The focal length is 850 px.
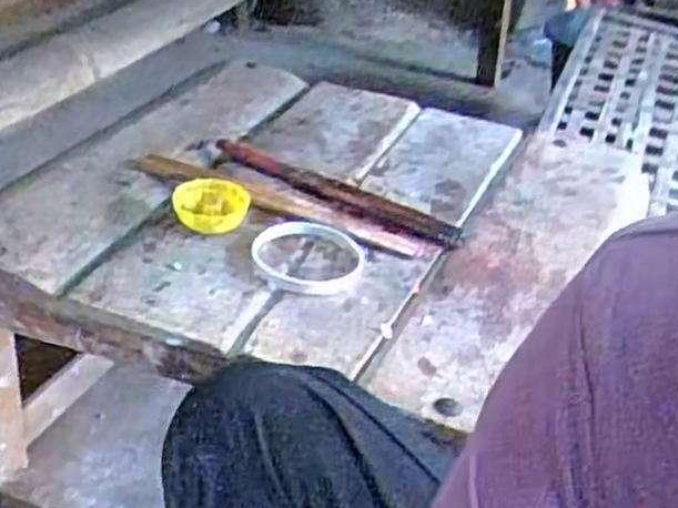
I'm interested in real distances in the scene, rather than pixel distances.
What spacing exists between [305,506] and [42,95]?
55.6 cm

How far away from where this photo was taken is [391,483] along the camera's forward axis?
0.514m

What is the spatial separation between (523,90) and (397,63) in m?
0.323

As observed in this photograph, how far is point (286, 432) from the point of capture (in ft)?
1.685

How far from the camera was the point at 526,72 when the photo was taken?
2050 millimetres

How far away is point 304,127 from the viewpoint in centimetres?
90.4

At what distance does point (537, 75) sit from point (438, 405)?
1.650 meters

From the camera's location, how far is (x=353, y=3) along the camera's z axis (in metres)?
2.060

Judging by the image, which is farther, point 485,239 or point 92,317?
point 485,239

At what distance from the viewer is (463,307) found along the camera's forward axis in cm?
65.9

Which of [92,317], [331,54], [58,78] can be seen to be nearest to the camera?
[92,317]

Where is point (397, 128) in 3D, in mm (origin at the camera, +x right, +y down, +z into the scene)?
(64, -138, 940)

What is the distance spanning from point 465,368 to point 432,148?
366mm

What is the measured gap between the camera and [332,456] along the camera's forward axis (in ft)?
1.687

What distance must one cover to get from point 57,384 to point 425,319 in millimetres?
447

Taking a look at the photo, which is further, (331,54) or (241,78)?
(331,54)

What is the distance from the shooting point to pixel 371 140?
0.899 meters

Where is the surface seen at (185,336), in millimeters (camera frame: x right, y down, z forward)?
(-108, 58, 596)

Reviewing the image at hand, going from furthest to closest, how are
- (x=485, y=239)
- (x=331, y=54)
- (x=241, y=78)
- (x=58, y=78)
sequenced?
1. (x=331, y=54)
2. (x=241, y=78)
3. (x=58, y=78)
4. (x=485, y=239)

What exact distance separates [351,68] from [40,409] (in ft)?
4.122

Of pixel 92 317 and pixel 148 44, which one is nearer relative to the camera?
pixel 92 317

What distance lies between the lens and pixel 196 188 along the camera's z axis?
71.4 cm

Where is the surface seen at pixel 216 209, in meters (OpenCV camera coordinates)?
(-0.102, -0.037, 0.707)
